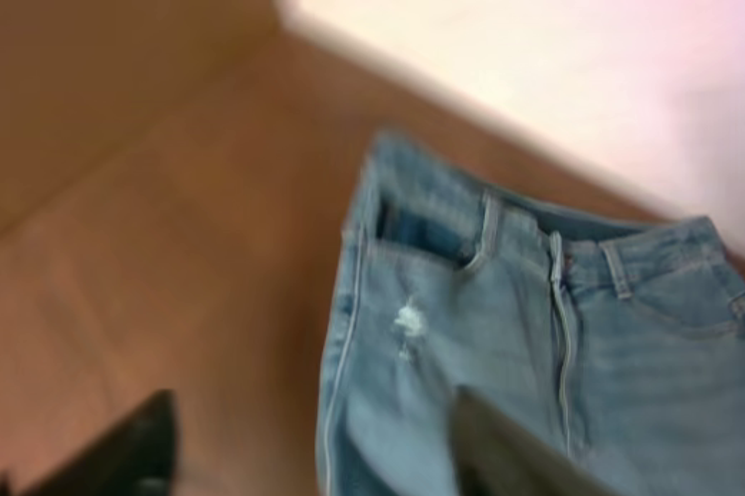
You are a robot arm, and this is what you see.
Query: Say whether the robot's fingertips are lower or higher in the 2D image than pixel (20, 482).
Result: Higher.
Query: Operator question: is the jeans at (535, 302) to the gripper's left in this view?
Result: No
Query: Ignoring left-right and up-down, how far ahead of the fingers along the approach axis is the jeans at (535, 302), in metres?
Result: Approx. 0.340 m.
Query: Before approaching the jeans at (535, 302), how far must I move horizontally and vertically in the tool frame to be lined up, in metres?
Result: 0.228 m right / 0.169 m down.
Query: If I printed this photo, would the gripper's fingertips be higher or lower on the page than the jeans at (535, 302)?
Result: Lower.
